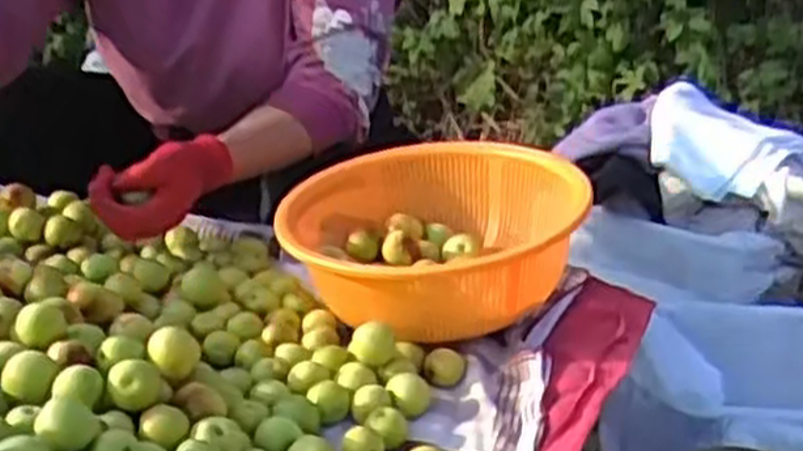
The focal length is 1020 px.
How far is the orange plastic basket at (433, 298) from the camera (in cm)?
88.5
